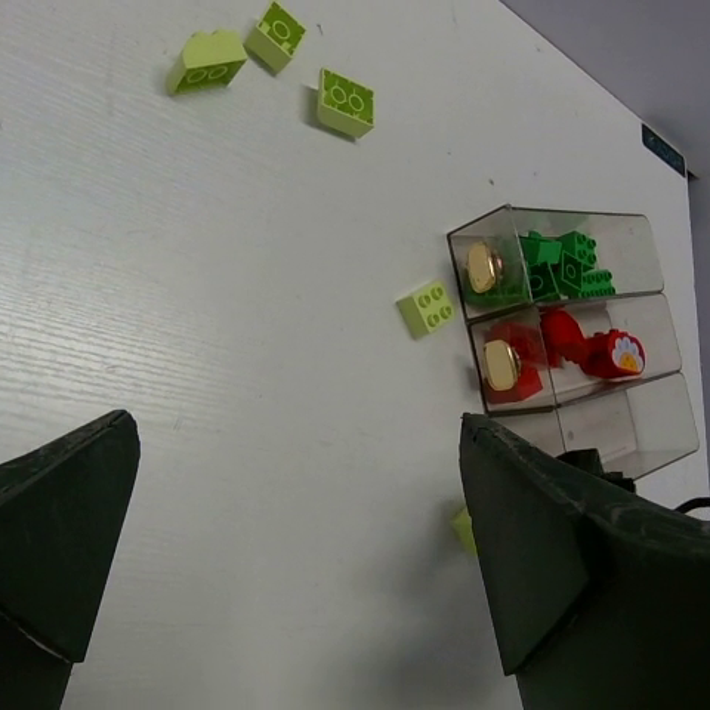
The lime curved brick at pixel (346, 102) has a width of 1.8 inches.
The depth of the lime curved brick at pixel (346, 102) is 16.9 inches.
